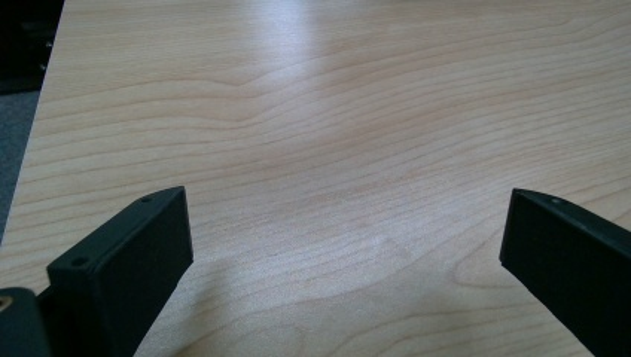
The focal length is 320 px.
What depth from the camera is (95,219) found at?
0.12 meters

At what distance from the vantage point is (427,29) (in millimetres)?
198

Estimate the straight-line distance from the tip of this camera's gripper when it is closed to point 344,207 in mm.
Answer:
12

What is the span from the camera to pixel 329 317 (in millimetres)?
101

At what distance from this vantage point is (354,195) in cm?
12.7

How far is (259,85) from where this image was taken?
0.531 ft

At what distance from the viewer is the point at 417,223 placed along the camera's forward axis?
0.398ft

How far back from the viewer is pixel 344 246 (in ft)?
0.38

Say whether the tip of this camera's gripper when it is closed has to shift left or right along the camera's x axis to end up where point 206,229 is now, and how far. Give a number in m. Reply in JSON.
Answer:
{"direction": "left", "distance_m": 0.050}

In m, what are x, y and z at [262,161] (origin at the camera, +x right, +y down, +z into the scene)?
(-0.021, -0.007, 0.135)

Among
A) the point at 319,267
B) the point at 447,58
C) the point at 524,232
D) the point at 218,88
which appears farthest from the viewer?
the point at 447,58

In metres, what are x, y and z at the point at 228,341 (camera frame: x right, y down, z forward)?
(-0.026, 0.049, 0.096)

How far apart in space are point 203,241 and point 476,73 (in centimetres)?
16.3

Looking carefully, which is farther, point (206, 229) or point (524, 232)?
point (206, 229)

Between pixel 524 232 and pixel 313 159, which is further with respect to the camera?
pixel 313 159

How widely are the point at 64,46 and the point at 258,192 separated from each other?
0.476ft

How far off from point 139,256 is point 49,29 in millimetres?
1402

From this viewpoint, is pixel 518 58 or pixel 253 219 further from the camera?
pixel 518 58

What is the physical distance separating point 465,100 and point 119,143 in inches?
6.43

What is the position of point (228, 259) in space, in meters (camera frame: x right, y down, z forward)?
(-0.029, 0.028, 0.110)

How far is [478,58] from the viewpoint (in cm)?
18.3

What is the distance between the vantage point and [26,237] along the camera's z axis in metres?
0.11

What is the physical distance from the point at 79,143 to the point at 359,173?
0.12 m

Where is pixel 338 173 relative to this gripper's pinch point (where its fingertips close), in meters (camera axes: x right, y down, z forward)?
(-0.001, -0.009, 0.021)

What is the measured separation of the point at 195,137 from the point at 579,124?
0.598 feet

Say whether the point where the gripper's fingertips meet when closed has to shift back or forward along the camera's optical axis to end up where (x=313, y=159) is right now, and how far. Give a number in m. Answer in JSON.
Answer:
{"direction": "forward", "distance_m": 0.024}

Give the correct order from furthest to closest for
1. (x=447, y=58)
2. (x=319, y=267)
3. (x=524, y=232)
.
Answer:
(x=447, y=58), (x=319, y=267), (x=524, y=232)
